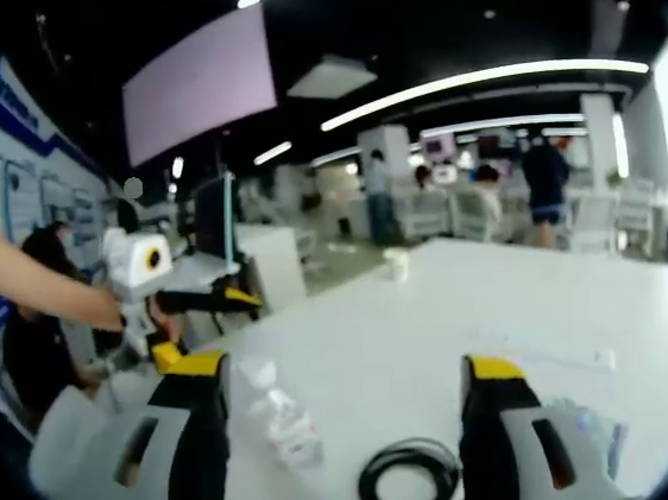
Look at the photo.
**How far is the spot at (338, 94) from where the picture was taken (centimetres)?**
I'd estimate 328.1 centimetres.

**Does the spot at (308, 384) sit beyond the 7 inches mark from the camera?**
yes

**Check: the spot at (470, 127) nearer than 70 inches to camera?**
no

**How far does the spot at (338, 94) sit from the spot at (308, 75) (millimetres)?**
Best guess: 855 millimetres.

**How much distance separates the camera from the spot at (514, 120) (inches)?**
That's 135.1 inches.

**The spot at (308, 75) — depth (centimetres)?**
It's 254.1 centimetres away.

